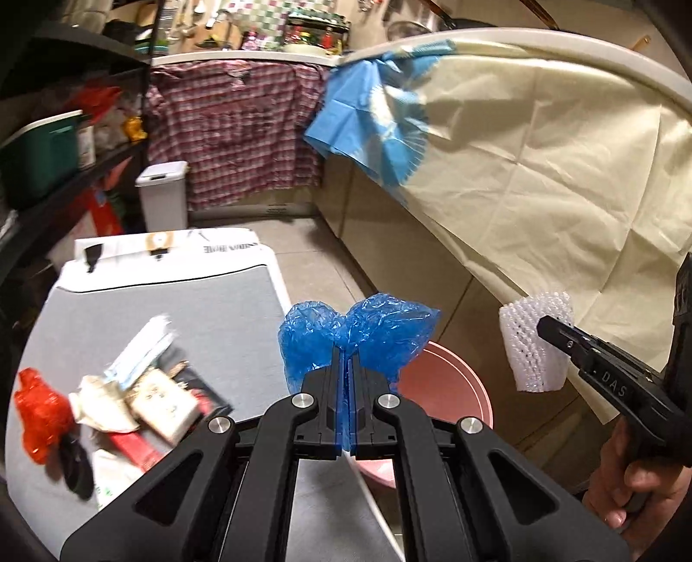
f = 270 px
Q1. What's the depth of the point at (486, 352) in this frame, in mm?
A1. 443

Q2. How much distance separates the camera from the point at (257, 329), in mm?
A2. 330

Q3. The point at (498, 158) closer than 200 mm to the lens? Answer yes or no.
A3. No

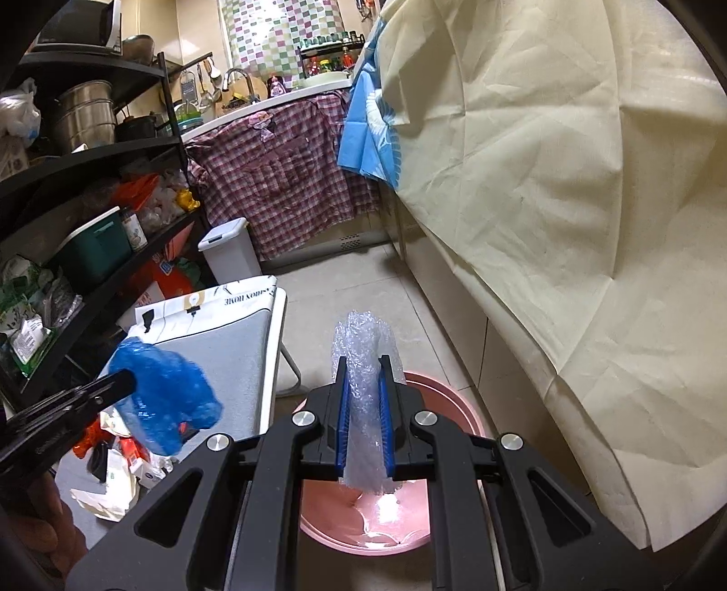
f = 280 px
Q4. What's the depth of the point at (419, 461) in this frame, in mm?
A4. 63

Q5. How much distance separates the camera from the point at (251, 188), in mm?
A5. 1112

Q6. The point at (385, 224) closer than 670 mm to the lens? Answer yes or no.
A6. No

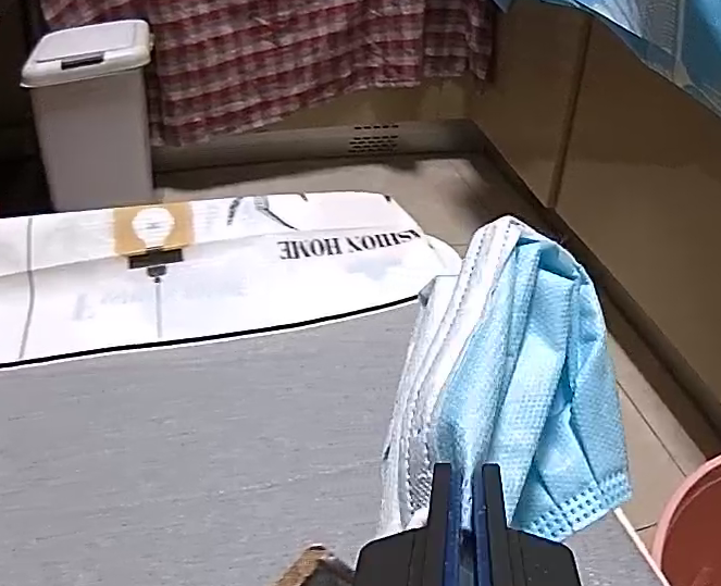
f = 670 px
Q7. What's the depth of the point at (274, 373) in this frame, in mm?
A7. 395

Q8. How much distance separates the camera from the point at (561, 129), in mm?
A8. 968

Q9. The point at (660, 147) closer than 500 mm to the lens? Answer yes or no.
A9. No

